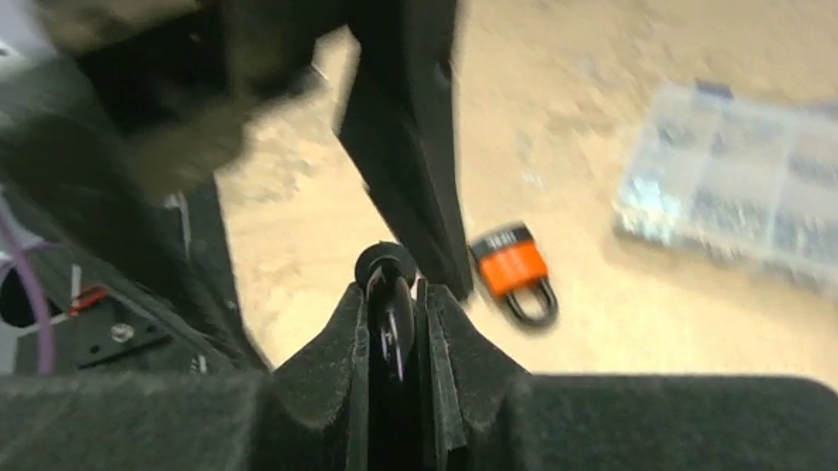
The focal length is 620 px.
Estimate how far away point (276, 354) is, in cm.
42.5
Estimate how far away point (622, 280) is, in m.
0.426
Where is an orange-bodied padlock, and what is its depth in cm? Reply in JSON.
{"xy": [512, 266], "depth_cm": 42.2}
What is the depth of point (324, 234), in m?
0.490
